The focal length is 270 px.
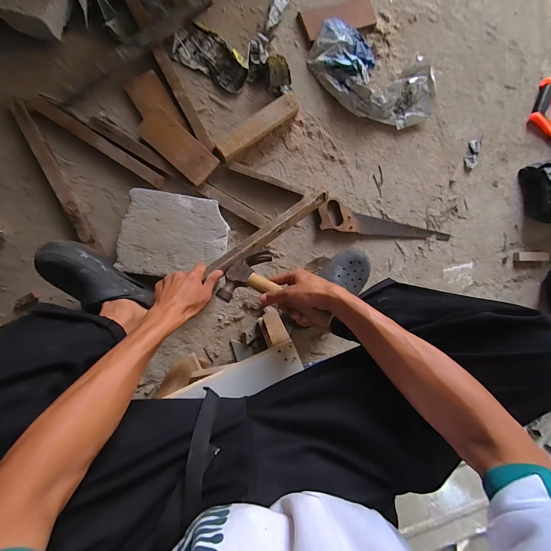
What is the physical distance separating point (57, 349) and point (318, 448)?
42.4 centimetres

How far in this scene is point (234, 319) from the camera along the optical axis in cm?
74.0

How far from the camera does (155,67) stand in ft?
2.219

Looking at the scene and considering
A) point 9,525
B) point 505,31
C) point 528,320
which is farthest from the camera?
point 505,31

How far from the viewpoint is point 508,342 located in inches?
13.25

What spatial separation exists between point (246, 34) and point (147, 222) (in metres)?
0.570

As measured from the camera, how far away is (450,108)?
78.6cm

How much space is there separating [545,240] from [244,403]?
1.035m

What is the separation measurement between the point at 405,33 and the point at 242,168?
0.608 meters

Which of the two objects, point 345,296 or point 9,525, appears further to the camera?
point 345,296

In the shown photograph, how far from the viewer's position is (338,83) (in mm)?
712

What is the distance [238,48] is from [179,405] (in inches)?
33.68

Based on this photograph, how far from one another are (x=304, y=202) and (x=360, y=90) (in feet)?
1.204

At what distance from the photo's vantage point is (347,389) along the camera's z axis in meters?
0.412

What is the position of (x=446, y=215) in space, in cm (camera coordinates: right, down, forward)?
(50.3, -17.8, 79.8)

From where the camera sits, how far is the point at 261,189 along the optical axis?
2.478ft

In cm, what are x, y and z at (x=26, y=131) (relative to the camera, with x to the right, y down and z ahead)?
(-59.6, -34.6, 64.9)

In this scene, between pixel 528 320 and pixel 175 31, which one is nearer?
pixel 528 320

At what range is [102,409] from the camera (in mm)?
304

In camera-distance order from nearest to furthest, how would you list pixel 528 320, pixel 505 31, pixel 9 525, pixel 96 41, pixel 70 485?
pixel 9 525 → pixel 70 485 → pixel 528 320 → pixel 96 41 → pixel 505 31

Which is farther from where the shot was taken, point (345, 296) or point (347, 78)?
point (347, 78)

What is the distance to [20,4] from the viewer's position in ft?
1.938

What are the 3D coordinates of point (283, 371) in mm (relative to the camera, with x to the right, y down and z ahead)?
(16, 187, 526)
